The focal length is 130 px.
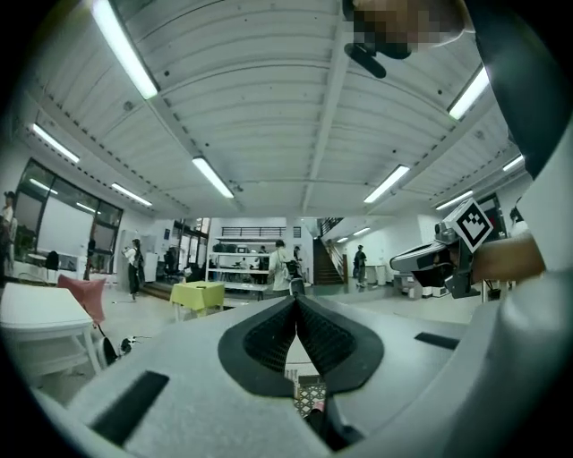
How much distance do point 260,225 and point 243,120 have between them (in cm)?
479.4

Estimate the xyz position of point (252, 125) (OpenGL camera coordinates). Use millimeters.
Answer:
(-516, 1351, -1457)

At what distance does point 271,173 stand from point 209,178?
110.8cm

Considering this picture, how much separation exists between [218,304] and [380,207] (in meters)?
4.77

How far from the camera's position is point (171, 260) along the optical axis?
13.398 ft

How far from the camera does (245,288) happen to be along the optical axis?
9.575 feet

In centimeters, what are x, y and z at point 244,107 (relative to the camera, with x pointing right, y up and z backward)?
(-54.4, 141.5, -120.0)

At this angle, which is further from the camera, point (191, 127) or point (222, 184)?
point (222, 184)

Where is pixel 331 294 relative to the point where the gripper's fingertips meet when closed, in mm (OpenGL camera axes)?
(1110, -1781, -3410)

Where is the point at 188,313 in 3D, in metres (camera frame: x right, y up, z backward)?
(-2.228, -1.808, -2.215)

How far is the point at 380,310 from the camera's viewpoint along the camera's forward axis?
2492mm

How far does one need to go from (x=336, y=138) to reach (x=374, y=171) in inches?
46.09

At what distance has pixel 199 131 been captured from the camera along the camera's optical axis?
4.608 ft

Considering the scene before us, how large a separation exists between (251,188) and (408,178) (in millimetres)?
3375

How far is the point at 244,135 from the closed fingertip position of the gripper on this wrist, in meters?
2.12

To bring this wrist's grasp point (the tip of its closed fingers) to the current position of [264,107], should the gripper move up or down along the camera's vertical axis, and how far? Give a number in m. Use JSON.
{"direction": "up", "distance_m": 1.467}

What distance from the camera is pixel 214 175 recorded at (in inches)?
73.02

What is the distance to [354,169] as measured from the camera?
2.28 m

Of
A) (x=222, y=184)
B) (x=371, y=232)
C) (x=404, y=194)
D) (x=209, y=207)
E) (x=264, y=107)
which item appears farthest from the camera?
(x=371, y=232)

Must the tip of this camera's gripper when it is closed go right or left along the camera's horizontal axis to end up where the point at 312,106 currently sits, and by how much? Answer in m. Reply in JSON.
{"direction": "right", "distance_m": 0.232}

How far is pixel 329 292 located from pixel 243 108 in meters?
4.54

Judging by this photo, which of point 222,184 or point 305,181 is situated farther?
point 305,181

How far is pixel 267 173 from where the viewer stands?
2.48 meters

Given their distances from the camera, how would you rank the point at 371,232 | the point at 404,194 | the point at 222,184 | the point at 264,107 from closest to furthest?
the point at 264,107, the point at 222,184, the point at 404,194, the point at 371,232

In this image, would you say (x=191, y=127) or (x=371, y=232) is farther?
(x=371, y=232)

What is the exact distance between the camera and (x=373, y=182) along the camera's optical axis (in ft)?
8.69

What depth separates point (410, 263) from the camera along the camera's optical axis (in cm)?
19.2
